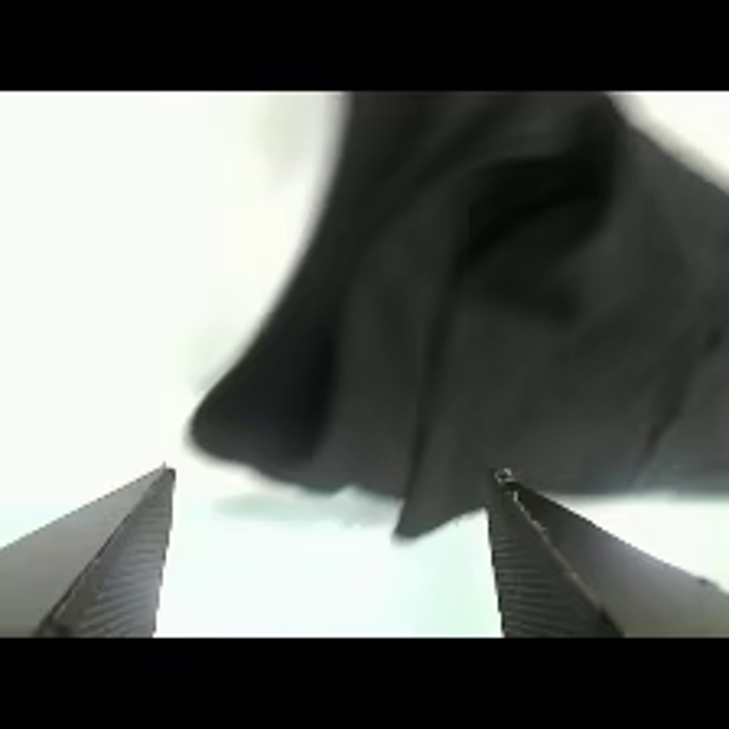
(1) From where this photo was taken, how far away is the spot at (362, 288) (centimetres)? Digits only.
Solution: 29.4
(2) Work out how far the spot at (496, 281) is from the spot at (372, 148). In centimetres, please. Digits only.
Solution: 8.9
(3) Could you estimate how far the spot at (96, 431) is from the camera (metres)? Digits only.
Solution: 0.252
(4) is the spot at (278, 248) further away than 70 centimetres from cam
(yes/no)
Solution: No.
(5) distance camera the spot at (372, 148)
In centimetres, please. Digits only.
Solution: 27.5
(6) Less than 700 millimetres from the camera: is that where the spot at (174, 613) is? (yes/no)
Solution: Yes.
